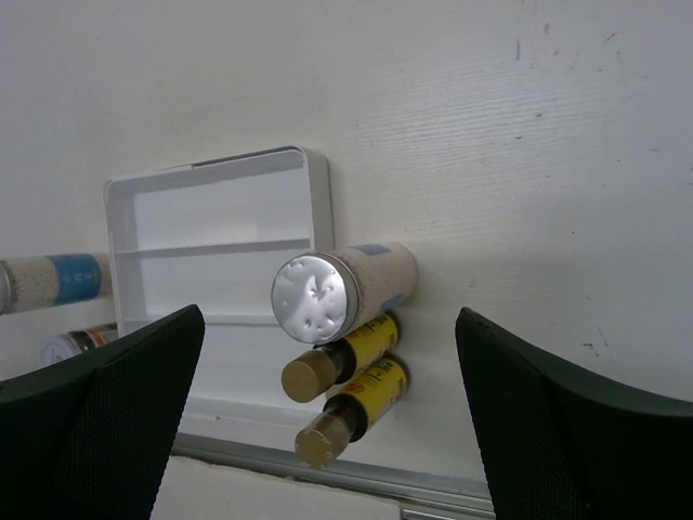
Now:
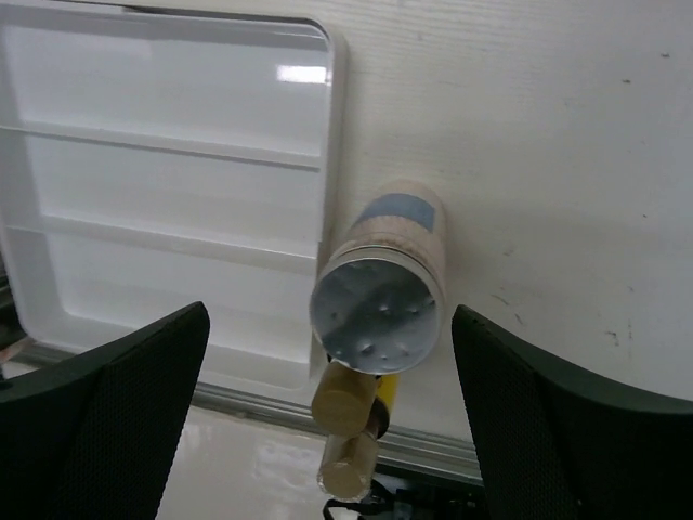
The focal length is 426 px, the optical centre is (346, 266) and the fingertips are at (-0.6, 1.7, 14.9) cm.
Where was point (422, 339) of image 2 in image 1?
[339, 307]
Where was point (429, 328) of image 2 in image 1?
[342, 299]
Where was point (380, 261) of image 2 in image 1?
[306, 258]
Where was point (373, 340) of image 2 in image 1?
[310, 316]
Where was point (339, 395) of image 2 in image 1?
[297, 366]
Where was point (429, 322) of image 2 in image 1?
[341, 294]
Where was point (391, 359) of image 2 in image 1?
[323, 327]
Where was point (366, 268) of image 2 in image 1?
[297, 264]
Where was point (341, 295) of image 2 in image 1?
[286, 286]
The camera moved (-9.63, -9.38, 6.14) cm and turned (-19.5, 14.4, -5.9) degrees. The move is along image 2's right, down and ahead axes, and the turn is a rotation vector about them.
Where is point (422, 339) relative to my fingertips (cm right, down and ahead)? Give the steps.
Match in image 1: (339, 307)
Lens distortion: small
With the camera's turn undone = (339, 307) rotated by (19.5, -14.4, 5.9) degrees = (230, 151)
Parallax in x = 230 - 422 = -192 px
Pixels from centre = 230 - 346 = -116 px
Depth = (focal length × move right - pixels from centre × move ahead) / parallax = (426 × (-9.63) - (-116) × 6.14) / (-192) = (-4102.38 - (-712.24)) / (-192) = -3390.14 / (-192) = 17.7 cm
Right of the camera = (x - centre x) × depth / focal length = (422 - 346) × 17.7 / 426 = 3.2 cm
Down from the camera = (y - centre y) × depth / focal length = (339 - 266) × 17.7 / 426 = 3.0 cm
From the fingertips = (right, down, depth) - fingertips = (3.2, 3.0, 17.7) - (-0.6, 1.7, 14.9) = (3.8, 1.3, 2.8) cm
Between the fingers? no
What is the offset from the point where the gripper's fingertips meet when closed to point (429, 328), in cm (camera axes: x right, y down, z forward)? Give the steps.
Match in image 1: (342, 299)
Lens distortion: small
With the camera's turn undone = (342, 299) rotated by (19.5, -14.4, 5.9) degrees = (234, 143)
Parallax in x = 234 - 429 = -195 px
Pixels from centre = 234 - 346 = -112 px
Depth = (focal length × move right - pixels from centre × move ahead) / parallax = (426 × (-9.63) - (-112) × 6.14) / (-195) = (-4102.38 - (-687.68)) / (-195) = -3414.7 / (-195) = 17.5 cm
Right of the camera = (x - centre x) × depth / focal length = (429 - 346) × 17.5 / 426 = 3.4 cm
Down from the camera = (y - centre y) × depth / focal length = (328 - 266) × 17.5 / 426 = 2.5 cm
From the fingertips = (right, down, depth) - fingertips = (3.4, 2.5, 17.5) - (-0.6, 1.7, 14.9) = (4.0, 0.8, 2.6) cm
Between the fingers? no
